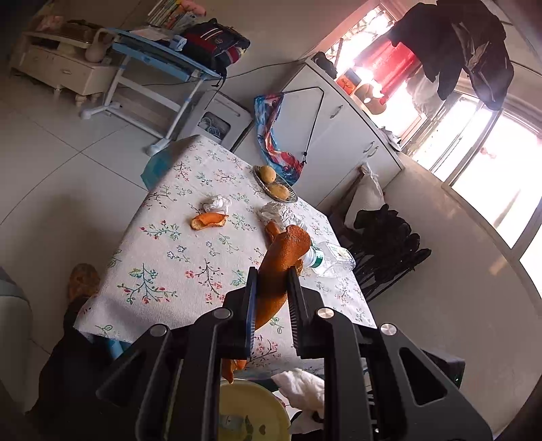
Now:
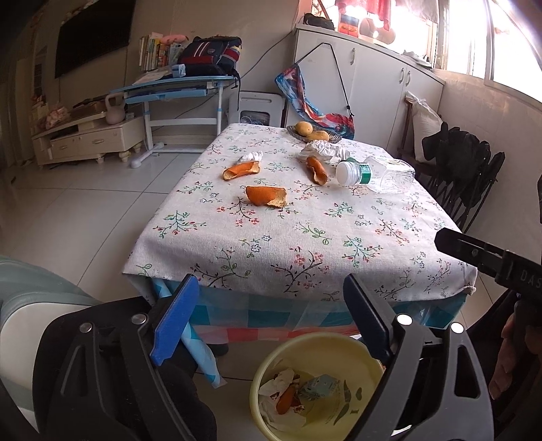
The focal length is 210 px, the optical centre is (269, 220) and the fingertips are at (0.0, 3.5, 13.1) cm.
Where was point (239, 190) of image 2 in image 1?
[206, 249]
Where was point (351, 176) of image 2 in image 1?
[307, 261]
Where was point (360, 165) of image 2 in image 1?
[318, 252]
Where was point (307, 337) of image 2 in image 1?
[227, 384]
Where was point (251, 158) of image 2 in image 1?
[221, 206]
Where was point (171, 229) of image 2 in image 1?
[140, 293]
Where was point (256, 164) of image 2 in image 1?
[225, 217]
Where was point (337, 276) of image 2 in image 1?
[284, 360]
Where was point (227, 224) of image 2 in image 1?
[198, 299]
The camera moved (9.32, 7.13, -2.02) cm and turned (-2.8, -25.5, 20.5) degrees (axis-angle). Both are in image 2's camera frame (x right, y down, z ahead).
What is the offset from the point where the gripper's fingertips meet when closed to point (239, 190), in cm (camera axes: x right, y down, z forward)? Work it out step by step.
In image 1: (206, 249)
Lens distortion: small
Corrected for the turn = (206, 249) rotated by (2.8, 25.5, -20.5) degrees = (312, 241)
Parallax in x = 312 - 239 = 73 px
Pixels from centre = 312 - 269 = 43 px
Depth = (focal length * move right - pixels from centre * move ahead) / parallax = (210 * 9.32 - 43 * (-2.02)) / 73 = (1957.2 - (-86.86)) / 73 = 2044.06 / 73 = 28.0 cm
Right of the camera = (x - centre x) * depth / focal length = (239 - 269) * 28.0 / 210 = -4.0 cm
Down from the camera = (y - centre y) * depth / focal length = (190 - 220) * 28.0 / 210 = -4.0 cm
From the fingertips = (right, down, depth) - fingertips = (-4.0, -4.0, 28.0) - (0.0, 3.5, 13.1) = (-4.0, -7.5, 14.9) cm
If I closed now, would that point be between the fingertips? no
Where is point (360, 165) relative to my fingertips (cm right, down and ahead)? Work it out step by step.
In image 1: (318, 252)
Lens distortion: too large to triangulate
Depth by eye ~ 31.2 cm
Right of the camera ~ 14.8 cm
Down from the camera ~ -9.0 cm
From the fingertips = (right, down, depth) - fingertips = (14.8, -9.0, 31.2) - (0.0, 3.5, 13.1) = (14.8, -12.5, 18.1) cm
If I closed now, would that point be between the fingertips? no
